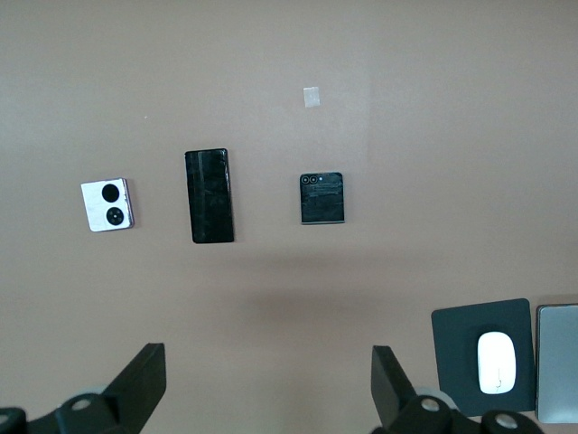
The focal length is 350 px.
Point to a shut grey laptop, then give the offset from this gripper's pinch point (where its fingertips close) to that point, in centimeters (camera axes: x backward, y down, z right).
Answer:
(558, 362), offset (-41.7, 17.4, 45.7)

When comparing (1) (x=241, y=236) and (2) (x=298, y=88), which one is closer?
(2) (x=298, y=88)

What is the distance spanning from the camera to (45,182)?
612 millimetres

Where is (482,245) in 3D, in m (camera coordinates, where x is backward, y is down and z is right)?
(-0.574, 0.040, 0.315)

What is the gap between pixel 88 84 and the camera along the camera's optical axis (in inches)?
22.94

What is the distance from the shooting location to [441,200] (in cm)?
56.9

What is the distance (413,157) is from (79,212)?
0.580 m

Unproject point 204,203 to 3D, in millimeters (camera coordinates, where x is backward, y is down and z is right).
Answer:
(-592, -29, -148)

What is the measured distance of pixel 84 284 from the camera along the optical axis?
633mm

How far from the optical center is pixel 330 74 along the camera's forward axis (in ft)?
1.817

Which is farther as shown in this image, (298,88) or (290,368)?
(290,368)

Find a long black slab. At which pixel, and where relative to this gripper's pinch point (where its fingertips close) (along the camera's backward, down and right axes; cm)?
(210, 196), offset (-42.5, -10.3, -12.6)

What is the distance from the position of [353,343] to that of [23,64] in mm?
737

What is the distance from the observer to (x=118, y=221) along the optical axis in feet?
1.965

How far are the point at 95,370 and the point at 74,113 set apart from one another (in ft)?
1.540

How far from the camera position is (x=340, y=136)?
56.7 cm

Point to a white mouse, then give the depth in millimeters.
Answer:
(496, 362), 577 millimeters

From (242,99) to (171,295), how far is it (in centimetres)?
36.2

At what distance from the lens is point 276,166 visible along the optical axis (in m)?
0.581

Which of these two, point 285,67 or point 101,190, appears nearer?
point 285,67
